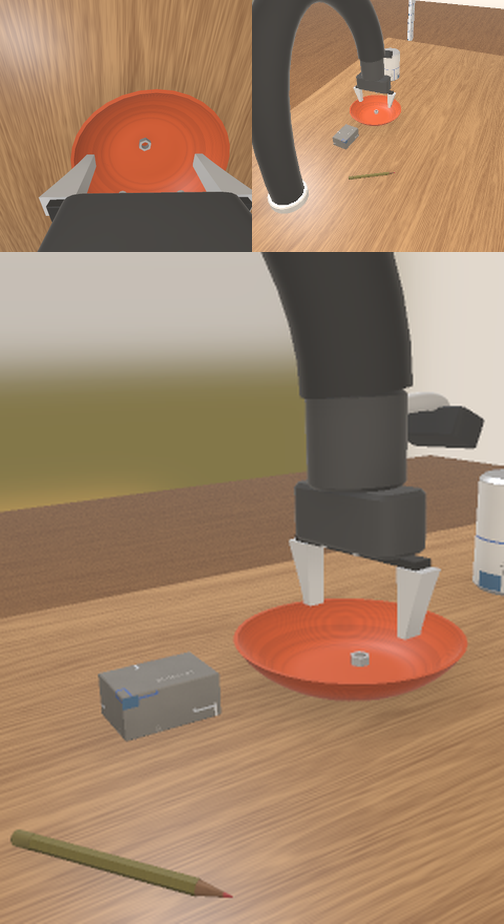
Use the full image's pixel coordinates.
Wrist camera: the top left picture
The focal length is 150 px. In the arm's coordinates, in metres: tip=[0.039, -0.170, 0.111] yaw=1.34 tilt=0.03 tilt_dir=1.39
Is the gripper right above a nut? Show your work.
Nut: at (147, 145)
Spot straight below the gripper: (141, 142)
Gap right in the picture ≈ 0.006 m
Gap up in the picture ≈ -0.003 m
Picture right, in the arm's axes = (cos(yaw), sin(yaw)) = (cos(1.34), sin(1.34)) = (0.229, 0.973)
Picture up, in the arm's axes = (-sin(yaw), cos(yaw)) = (-0.973, 0.229)
Move = gap right × picture right + gap up × picture up = 0.006 × (0.229, 0.973) + (-0.003) × (-0.973, 0.229) = (0.004, 0.005) m
New position = tip + move = (0.039, -0.170) + (0.004, 0.005) = (0.043, -0.165) m
Length of the move = √(0.004² + 0.005²) = 0.006 m
Lined up (within 0.02 m)? 0.006 < 0.02, so yes
